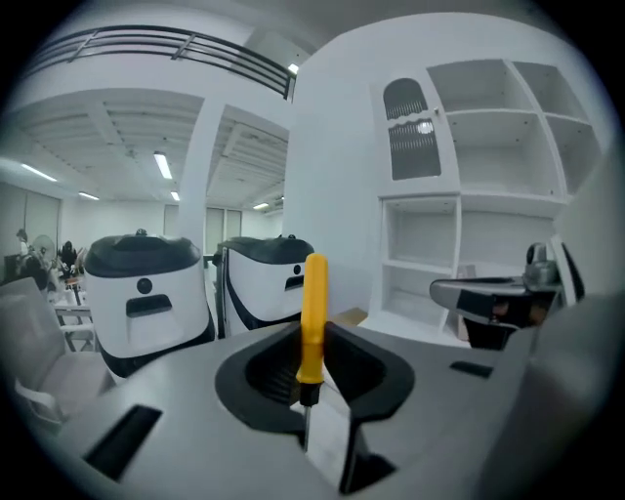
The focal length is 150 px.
**Straight-line distance, the handle near <312, 317> to the point at <350, 199>? Use millimeters. A rough figure will do. Don't use digits.**
nine hundred seventy-eight millimetres

**Depth estimate for the handle near <312, 317>, please. Use millimeters. A rough figure will do. Don't use digits.**
one hundred four millimetres

**Compare the point at <227, 162> with the point at <395, 170>: which one is closer to the camera?**
the point at <395, 170>

**For my depth test, please say which of the point at <318, 369> and the point at <230, 156> is the farther object.**
the point at <230, 156>

**At what distance from the camera does the point at <228, 157> appear? Use millimeters. A rough figure will do. Don't use digits.**
two thousand two hundred seventy-three millimetres

**How much distance lies between the point at <228, 157> and the point at <230, 156>, point to point? Use millimeters. A rough figure will do. Don't use digits.**
sixty-four millimetres

**In terms of distance to the camera, which is greater: the point at <350, 199> or the point at <421, 216>?**
the point at <350, 199>

